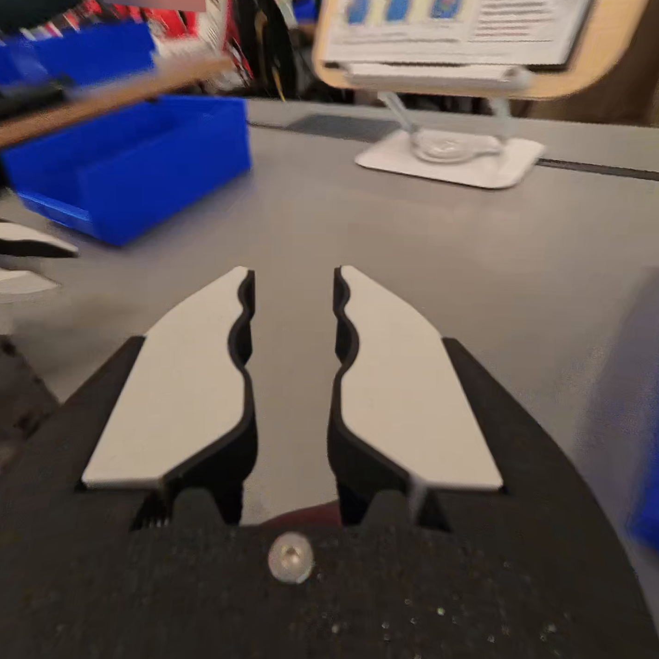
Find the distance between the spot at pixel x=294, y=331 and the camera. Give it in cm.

32.1 centimetres

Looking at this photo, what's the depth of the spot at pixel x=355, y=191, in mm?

498 millimetres

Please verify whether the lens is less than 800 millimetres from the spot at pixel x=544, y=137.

yes

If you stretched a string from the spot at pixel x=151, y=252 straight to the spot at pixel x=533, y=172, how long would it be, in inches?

19.4 inches

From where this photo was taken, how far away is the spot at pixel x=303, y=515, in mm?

218 millimetres

